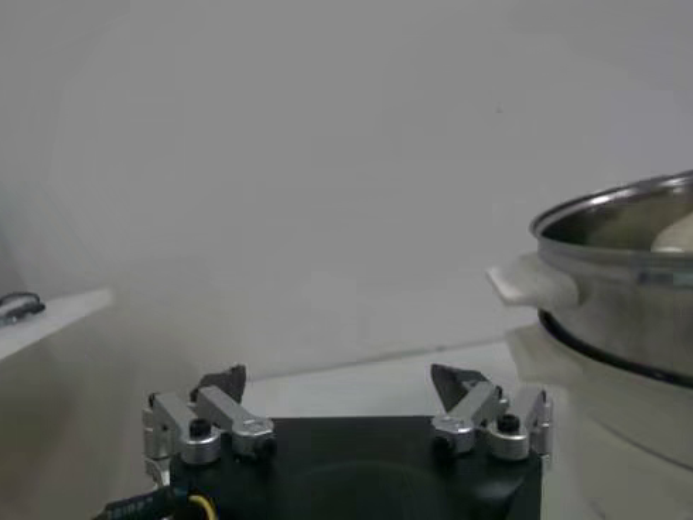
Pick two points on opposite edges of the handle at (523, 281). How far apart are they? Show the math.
Physical size ≈ 5.8 cm
Opposite edges: (491, 281), (574, 281)
Size in the image = 574 − 491 = 83 px
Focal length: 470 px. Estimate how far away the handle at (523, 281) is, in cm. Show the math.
Distance = focal length × physical size / size in the image = 470 × 5.8 / 83 = 32.8 cm
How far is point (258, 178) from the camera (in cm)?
68.8
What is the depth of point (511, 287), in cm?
31.5
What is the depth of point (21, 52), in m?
0.706
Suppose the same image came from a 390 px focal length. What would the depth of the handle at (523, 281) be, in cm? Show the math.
Distance = focal length × physical size / size in the image = 390 × 5.8 / 83 = 27.3 cm
